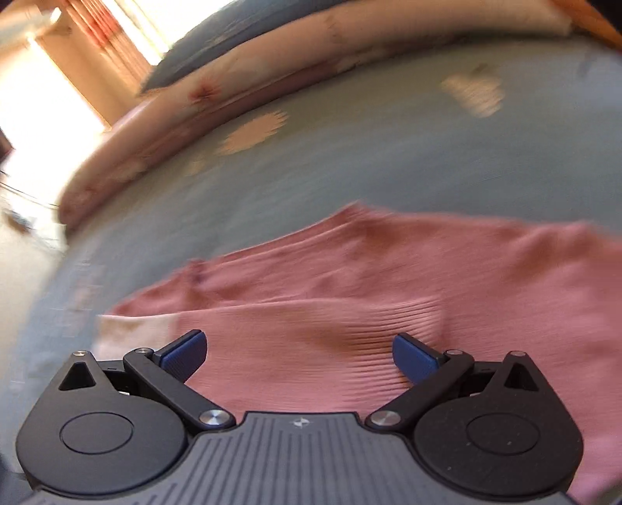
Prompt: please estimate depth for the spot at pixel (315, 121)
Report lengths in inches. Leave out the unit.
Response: 15.7

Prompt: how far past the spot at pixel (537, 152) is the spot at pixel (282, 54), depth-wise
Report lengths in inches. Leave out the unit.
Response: 11.4

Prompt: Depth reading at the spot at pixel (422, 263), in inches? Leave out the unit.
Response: 6.9

